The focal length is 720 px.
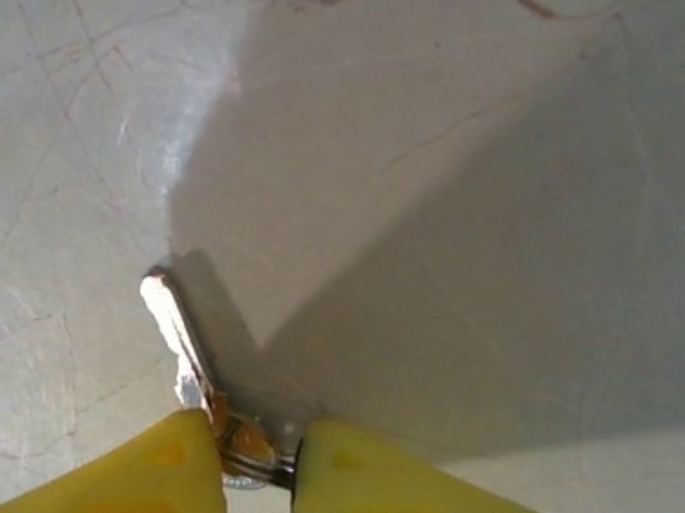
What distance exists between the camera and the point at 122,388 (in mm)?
97

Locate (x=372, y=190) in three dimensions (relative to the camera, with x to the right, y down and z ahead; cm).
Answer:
(0.3, -0.7, 7.5)

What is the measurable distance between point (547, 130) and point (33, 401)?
0.260 feet

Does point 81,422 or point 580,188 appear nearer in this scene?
point 580,188

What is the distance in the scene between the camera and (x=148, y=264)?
8.5 centimetres

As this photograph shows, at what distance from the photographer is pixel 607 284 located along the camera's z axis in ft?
0.253

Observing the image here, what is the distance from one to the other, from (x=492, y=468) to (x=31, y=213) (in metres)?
0.065

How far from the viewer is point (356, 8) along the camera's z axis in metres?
0.064

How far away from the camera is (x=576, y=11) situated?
0.062 meters

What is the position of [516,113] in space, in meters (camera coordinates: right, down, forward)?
(0.016, -0.013, 0.068)

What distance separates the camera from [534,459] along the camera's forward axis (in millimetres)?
92

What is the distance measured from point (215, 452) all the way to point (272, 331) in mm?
15

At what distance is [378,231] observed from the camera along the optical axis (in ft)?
0.254

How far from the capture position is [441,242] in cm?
7.7

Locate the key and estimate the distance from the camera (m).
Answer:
(181,339), 0.090 m

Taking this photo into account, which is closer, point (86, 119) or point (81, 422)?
point (86, 119)

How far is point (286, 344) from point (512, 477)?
0.033m
